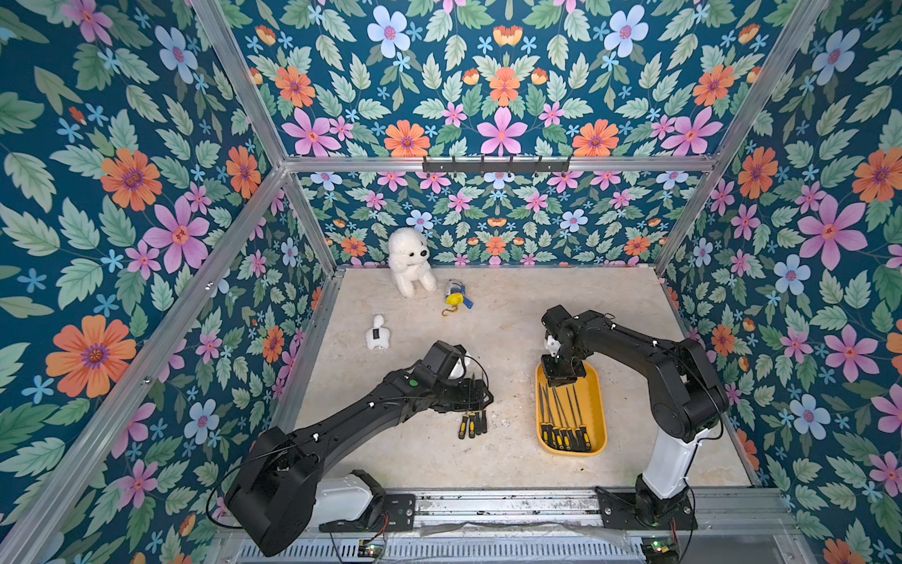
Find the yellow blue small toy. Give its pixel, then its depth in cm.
(454, 293), 109.6 cm
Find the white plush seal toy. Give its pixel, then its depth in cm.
(408, 252), 102.8 cm
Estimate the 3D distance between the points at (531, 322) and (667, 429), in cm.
58.3
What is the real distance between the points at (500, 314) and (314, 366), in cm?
57.3
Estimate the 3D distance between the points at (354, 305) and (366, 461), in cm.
49.1
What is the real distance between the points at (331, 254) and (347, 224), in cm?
16.0
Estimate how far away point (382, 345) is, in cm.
101.0
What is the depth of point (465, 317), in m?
1.091
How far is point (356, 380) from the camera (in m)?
0.958
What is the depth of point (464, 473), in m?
0.810
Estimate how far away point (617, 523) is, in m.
0.737
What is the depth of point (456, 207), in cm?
108.5
